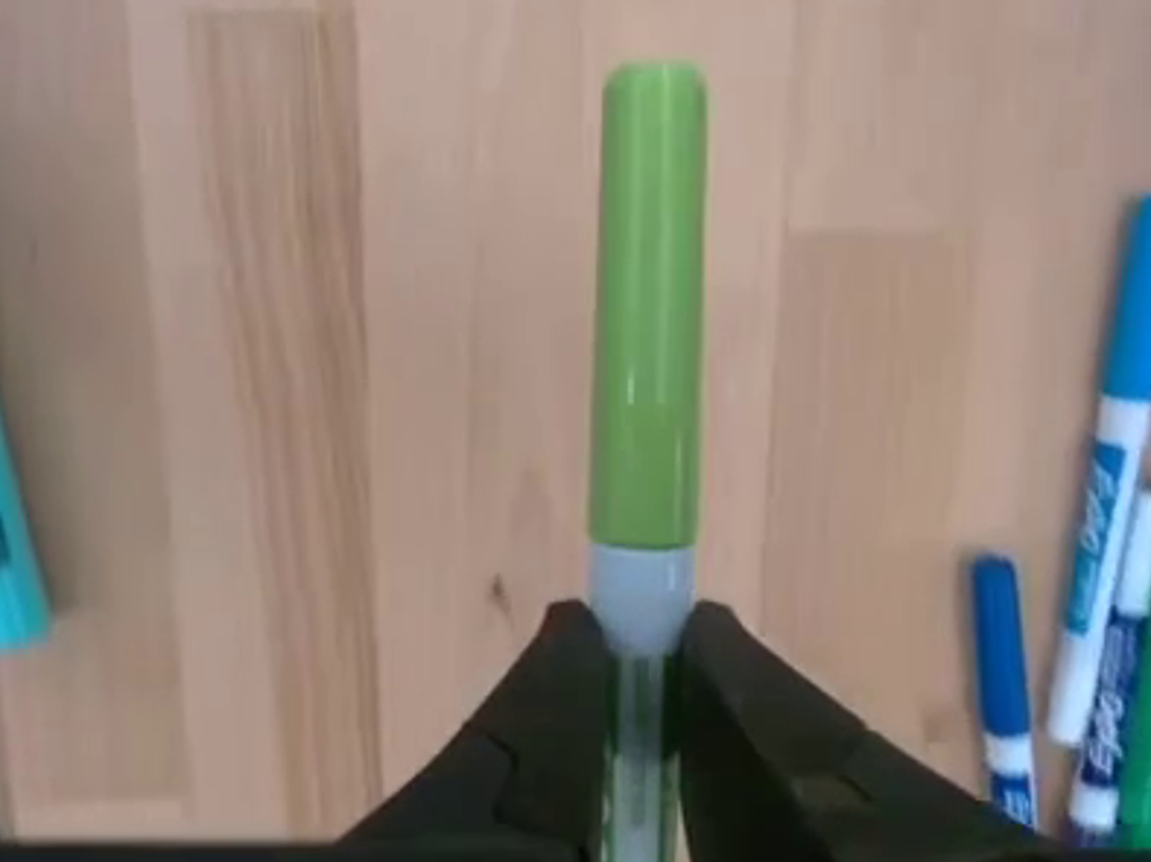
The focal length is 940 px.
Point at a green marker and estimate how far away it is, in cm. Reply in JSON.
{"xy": [649, 290], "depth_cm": 9.1}
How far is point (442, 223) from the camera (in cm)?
20.7
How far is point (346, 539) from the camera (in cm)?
21.6
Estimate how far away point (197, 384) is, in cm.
20.8
